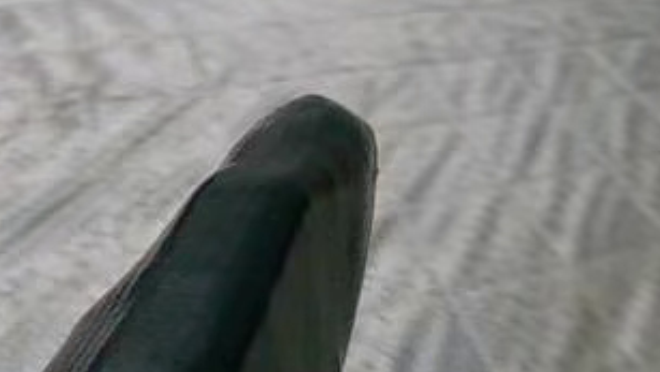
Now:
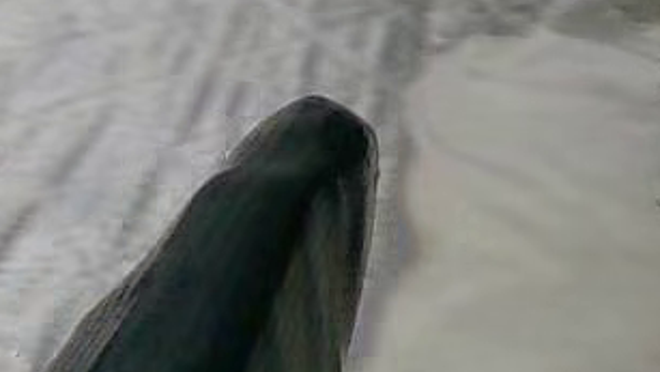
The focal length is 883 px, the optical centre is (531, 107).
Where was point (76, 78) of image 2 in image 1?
[425, 102]
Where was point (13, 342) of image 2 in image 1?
[376, 345]
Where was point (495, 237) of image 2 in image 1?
out of view
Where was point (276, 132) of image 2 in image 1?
on the gripper
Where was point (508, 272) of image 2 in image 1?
out of view
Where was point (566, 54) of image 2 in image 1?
out of view
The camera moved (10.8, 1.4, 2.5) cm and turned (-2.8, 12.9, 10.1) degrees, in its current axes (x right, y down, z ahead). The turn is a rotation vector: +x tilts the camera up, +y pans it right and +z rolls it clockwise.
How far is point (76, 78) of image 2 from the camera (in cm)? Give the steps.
Match in image 1: (425, 102)
Lens distortion: small
Corrected for the turn = (425, 102) rotated by (2.8, -12.9, -10.1) degrees = (212, 95)
Shift in x = 212 - 76 = 136 px
Pixels from centre = 212 - 531 = -319 px
Depth = (focal length × move right - pixels from centre × move ahead) / shift = (883 × 10.8 - (-319) × 2.5) / 136 = (9536.4 - (-797.5)) / 136 = 10333.9 / 136 = 76.0 cm
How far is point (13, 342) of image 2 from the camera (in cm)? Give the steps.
Match in image 1: (376, 345)
Lens distortion: small
Corrected for the turn = (376, 345) rotated by (2.8, -12.9, -10.1) degrees = (208, 355)
Shift in x = 208 - 13 = 195 px
Pixels from centre = 208 - 531 = -323 px
Depth = (focal length × move right - pixels from centre × move ahead) / shift = (883 × 10.8 - (-323) × 2.5) / 195 = (9536.4 - (-807.5)) / 195 = 10343.9 / 195 = 53.0 cm
